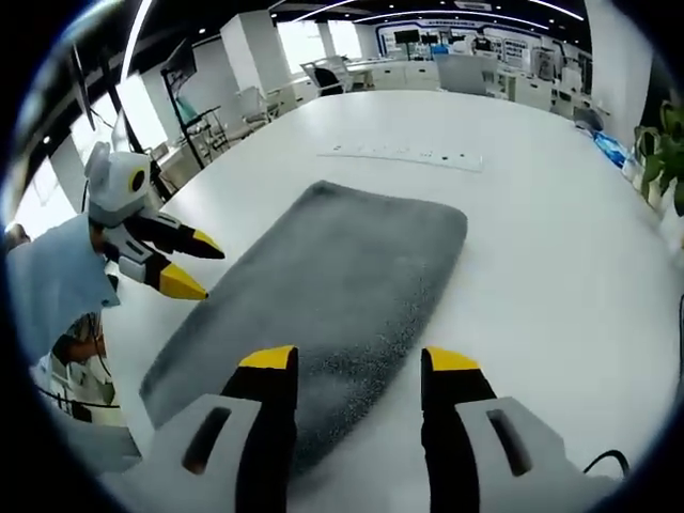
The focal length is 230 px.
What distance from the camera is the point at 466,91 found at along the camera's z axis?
1482 mm

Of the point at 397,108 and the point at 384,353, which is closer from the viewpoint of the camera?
the point at 384,353

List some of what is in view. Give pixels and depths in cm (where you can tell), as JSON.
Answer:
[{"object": "grey towel", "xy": [332, 289], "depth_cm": 17.8}, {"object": "white table", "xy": [556, 257]}]

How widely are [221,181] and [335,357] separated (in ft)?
1.561

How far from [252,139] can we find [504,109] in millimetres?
803

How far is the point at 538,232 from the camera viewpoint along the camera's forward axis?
0.182m

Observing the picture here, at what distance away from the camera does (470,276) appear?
0.173 meters

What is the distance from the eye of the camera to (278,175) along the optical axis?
372mm

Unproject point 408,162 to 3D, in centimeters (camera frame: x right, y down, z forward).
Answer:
(8.5, -12.8, 31.2)

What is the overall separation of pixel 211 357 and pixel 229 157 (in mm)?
599

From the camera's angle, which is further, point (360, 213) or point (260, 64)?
point (260, 64)

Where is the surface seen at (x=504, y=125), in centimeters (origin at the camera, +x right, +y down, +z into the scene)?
(35.5, -28.5, 37.4)

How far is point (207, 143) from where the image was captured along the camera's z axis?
180.9 cm

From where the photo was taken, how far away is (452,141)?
13.43 inches

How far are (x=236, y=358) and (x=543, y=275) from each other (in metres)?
0.280

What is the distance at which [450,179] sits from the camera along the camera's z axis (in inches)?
10.53

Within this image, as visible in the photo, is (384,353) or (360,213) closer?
(384,353)

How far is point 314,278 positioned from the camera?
19.1 centimetres
